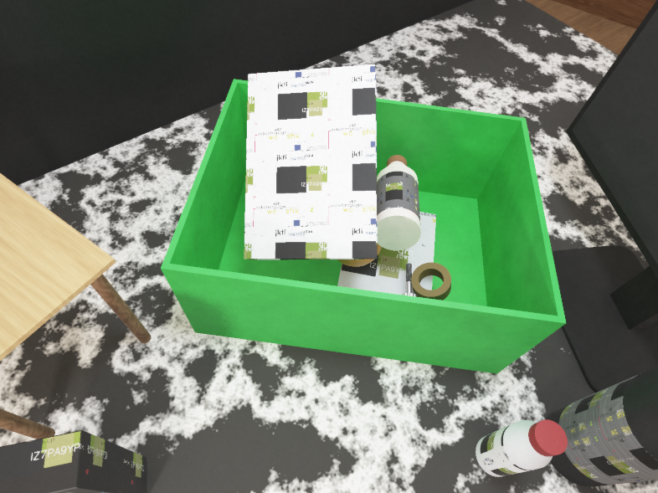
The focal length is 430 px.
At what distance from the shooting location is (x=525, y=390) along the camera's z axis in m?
0.55

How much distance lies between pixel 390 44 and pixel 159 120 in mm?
526

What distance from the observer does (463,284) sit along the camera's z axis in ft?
2.05

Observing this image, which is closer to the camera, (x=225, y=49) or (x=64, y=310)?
(x=64, y=310)

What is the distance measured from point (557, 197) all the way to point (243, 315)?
57.1 centimetres

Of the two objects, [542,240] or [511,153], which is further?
[511,153]

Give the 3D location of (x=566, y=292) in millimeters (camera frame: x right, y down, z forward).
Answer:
(345, 67, 620)

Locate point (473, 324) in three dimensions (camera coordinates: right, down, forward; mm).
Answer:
(150, 81, 442)

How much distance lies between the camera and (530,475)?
1.626 feet

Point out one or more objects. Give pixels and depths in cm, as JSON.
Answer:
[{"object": "bottle", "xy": [398, 206], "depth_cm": 51.7}, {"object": "book", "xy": [311, 165], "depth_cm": 48.0}, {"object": "bolt", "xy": [408, 280], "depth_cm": 57.0}]

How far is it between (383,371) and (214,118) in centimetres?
53.7

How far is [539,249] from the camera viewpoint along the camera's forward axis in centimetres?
47.6

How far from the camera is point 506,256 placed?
564mm

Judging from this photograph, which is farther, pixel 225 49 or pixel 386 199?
pixel 225 49

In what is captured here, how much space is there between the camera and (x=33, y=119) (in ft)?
2.02

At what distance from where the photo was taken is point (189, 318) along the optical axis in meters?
0.52

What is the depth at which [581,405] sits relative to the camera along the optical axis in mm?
462

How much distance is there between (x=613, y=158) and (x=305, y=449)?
0.55 m
